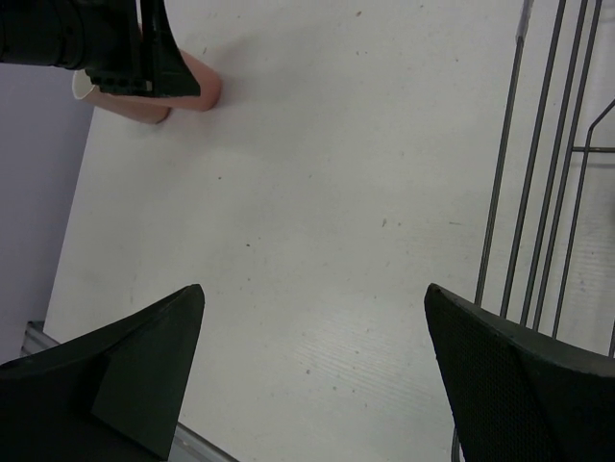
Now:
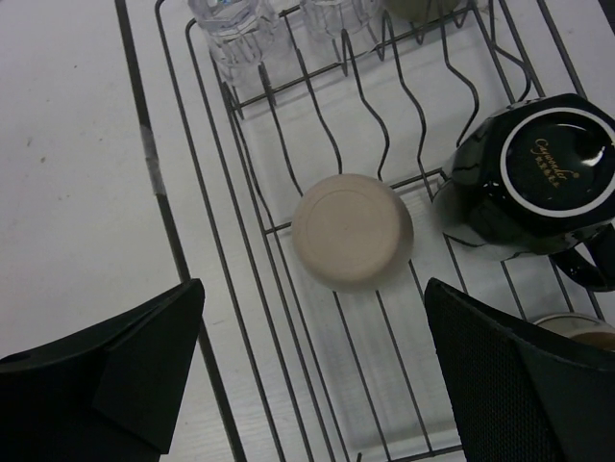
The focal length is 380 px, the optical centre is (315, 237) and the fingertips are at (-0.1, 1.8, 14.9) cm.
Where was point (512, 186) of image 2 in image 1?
out of view
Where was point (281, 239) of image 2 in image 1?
[590, 165]
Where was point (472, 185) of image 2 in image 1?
out of view
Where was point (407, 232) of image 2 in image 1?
out of view
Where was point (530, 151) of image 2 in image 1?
out of view
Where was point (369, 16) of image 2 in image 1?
out of view
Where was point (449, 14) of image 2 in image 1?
out of view
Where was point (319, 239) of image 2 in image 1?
out of view
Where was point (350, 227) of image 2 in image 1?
out of view
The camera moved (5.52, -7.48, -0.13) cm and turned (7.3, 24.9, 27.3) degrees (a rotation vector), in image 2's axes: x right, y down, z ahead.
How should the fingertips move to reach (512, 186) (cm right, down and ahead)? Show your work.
Same point in image 1: out of view, so can't triangulate
Estimated depth ≈ 15.8 cm
Right of the camera = (x - centre x) * depth / focal length = (512 - 315) * 15.8 / 380 = 8.2 cm
Down from the camera = (y - centre y) * depth / focal length = (186 - 237) * 15.8 / 380 = -2.1 cm
From the fingertips = (right, down, depth) - fingertips = (8.2, -2.1, 15.8) - (-0.1, 1.8, 14.9) = (8.3, -3.9, 0.9) cm
Is that point where the fingertips would close? no
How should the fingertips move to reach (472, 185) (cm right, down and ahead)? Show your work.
Same point in image 1: out of view, so can't triangulate
Estimated depth ≈ 17.4 cm
Right of the camera = (x - centre x) * depth / focal length = (472 - 315) * 17.4 / 380 = 7.2 cm
Down from the camera = (y - centre y) * depth / focal length = (185 - 237) * 17.4 / 380 = -2.4 cm
From the fingertips = (right, down, depth) - fingertips = (7.2, -2.4, 17.4) - (-0.1, 1.8, 14.9) = (7.3, -4.2, 2.5) cm
Is that point where the fingertips would close? no
